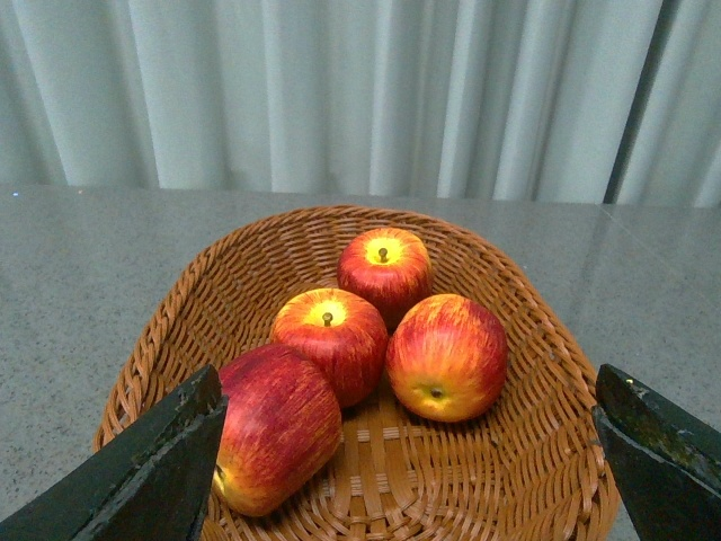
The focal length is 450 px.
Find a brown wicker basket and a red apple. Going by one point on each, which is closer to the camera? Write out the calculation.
Brown wicker basket: pixel (522, 472), depth ≈ 22.4 cm
Red apple: pixel (329, 324), depth ≈ 25.2 cm
Comparison: 22.4 < 25.2
Closer to the camera: brown wicker basket
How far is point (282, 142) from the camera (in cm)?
60.3
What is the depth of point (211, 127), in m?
0.615
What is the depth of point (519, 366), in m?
0.270
